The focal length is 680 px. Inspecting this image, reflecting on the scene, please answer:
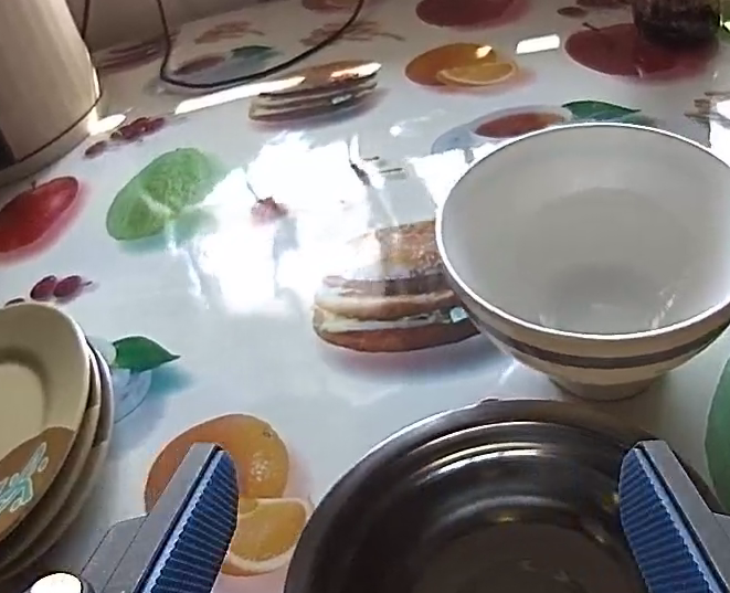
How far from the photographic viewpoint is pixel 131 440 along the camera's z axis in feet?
0.948

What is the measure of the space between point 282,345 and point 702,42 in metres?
0.342

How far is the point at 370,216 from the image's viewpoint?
354 millimetres

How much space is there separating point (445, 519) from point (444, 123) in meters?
0.261

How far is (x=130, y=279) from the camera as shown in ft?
1.207

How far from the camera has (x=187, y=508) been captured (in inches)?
3.90

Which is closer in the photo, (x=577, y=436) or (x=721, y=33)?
(x=577, y=436)

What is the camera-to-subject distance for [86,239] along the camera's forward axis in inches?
16.13

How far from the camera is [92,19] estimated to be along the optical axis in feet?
2.181

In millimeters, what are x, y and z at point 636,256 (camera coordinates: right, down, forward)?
(100, -14, 237)

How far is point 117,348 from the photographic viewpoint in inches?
13.10

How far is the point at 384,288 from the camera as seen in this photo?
1.034 feet

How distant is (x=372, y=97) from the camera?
44.1 centimetres

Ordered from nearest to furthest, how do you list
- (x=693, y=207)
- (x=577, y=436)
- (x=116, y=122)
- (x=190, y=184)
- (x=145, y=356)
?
(x=577, y=436) < (x=693, y=207) < (x=145, y=356) < (x=190, y=184) < (x=116, y=122)

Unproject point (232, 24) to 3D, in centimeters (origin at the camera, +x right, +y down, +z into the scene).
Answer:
(-13.2, -26.1, 61.3)

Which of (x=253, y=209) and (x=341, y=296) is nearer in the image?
(x=341, y=296)

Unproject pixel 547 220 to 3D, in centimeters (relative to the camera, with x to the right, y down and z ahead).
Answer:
(6.8, -2.8, 24.5)

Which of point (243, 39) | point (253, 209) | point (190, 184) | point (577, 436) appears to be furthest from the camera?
point (243, 39)

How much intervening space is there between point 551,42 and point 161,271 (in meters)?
0.305

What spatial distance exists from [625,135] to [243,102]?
0.319 meters

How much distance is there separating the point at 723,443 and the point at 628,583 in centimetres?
6.7

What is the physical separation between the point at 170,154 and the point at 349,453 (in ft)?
0.934

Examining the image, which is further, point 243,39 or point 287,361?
point 243,39
